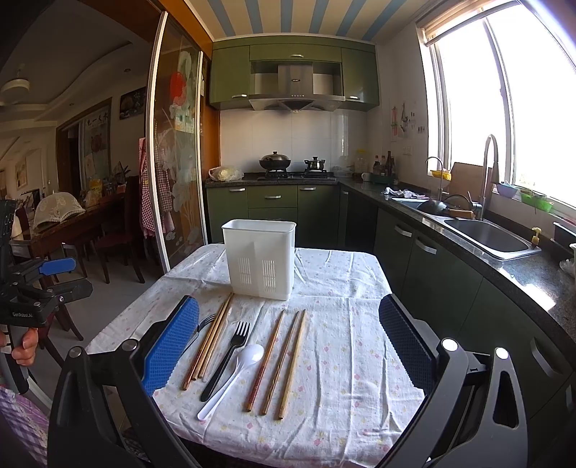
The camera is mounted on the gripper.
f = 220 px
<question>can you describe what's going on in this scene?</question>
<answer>it's a kitchen with dark green cabinets, a dark countertop with a sink, and a stove under a range hood. in front is a table with a pale cloth holding a white container, some chopsticks, a fork and a spoon. the dark gripper fingers with blue pads frame the view, and part of someone's hand shows at the left edge.</answer>
<question>Identify whichever of the cloth-covered table at [346, 353] and the white spoon at [234, 378] lies farther from the camera.</question>
<answer>cloth-covered table</answer>
<question>What's the z-distance of the surface at [458, 126] from the camera in meters?</question>
<answer>1.07</answer>
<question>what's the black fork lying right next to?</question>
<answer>the black fork is lying next to a white spoon on the table.</answer>
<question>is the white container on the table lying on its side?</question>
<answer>no, it's standing upright.</answer>
